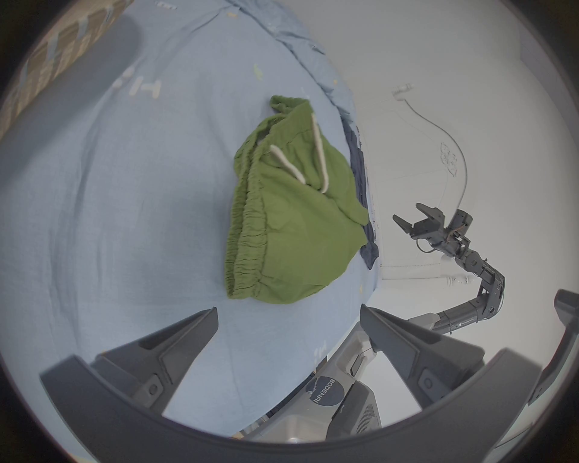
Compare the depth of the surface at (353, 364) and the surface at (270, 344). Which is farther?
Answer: The surface at (353, 364)
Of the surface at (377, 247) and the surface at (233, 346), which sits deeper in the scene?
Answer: The surface at (377, 247)
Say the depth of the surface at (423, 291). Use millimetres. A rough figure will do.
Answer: Around 612mm
